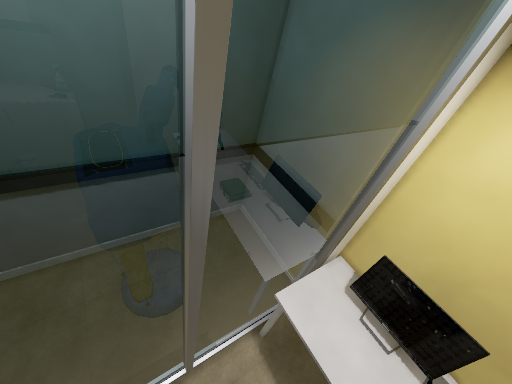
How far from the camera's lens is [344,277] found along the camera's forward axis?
57.09 inches

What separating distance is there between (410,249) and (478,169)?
49.8 centimetres

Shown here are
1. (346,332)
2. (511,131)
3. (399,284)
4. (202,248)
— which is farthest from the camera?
(346,332)

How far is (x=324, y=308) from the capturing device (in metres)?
1.27

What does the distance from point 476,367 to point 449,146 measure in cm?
106.0

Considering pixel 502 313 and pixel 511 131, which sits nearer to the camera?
pixel 511 131

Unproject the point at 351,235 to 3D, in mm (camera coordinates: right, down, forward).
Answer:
(616, 281, 1414)

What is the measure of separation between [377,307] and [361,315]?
14.0 cm

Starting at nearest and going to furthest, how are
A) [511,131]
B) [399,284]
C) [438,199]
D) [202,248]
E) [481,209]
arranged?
[202,248]
[511,131]
[481,209]
[438,199]
[399,284]

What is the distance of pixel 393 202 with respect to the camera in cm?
119.6

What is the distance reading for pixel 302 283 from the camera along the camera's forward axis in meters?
1.35

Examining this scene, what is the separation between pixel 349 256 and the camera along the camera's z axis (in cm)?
152.3

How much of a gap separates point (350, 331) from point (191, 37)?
1462mm

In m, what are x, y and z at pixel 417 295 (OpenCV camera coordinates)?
(0.778, 0.498, 1.056)

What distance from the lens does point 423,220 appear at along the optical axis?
1.09m

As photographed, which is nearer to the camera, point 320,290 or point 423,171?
point 423,171

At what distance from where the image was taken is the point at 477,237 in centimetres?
93.9

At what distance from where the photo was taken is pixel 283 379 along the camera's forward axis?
5.206ft

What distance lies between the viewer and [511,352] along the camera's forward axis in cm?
92.9

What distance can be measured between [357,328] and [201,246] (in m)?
1.16

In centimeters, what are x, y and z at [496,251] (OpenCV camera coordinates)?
(98.6, 24.4, 89.9)

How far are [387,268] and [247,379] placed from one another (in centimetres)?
125.0

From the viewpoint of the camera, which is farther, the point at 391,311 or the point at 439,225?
the point at 391,311
